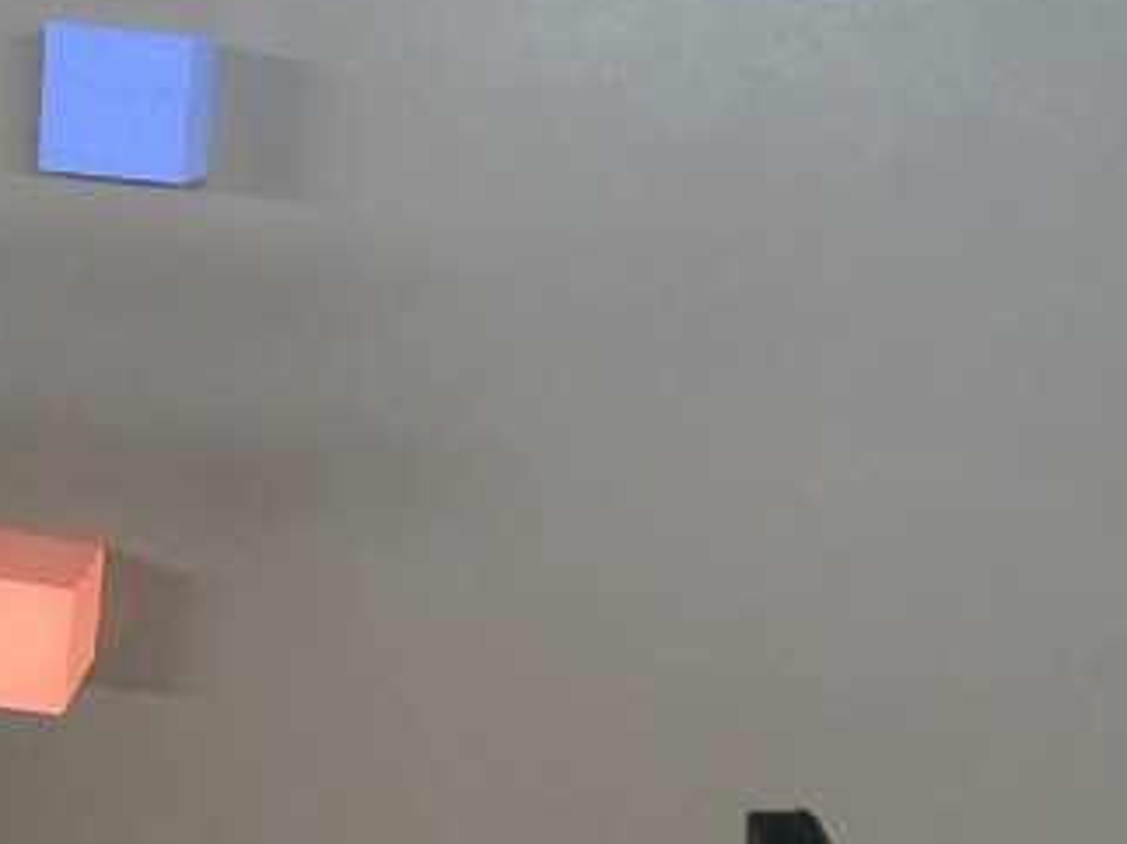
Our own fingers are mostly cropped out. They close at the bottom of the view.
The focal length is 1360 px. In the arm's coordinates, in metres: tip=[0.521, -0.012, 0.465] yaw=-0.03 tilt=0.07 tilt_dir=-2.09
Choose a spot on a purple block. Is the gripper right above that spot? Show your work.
Purple block: at (134, 106)
Going straight down, the gripper lands at: (438, 296)
Error right in the image ~ -0.122 m
Error up in the image ~ 0.088 m
Image right, in the arm's axes = (cos(yaw), sin(yaw)) = (cos(-0.03), sin(-0.03)) = (1.000, -0.030)
Image up, in the arm's axes = (-sin(yaw), cos(yaw)) = (0.030, 1.000)
Move = error right * image right + error up * image up = -0.122 * (1.000, -0.030) + 0.088 * (0.030, 1.000) = (-0.119, 0.092) m
New position = tip + move = (0.521, -0.012) + (-0.119, 0.092) = (0.402, 0.080) m
Distance to move = sqrt((-0.119)**2 + 0.092**2) = 0.150 m
Lined up (within 0.02 m)? 0.150 >= 0.02, so no
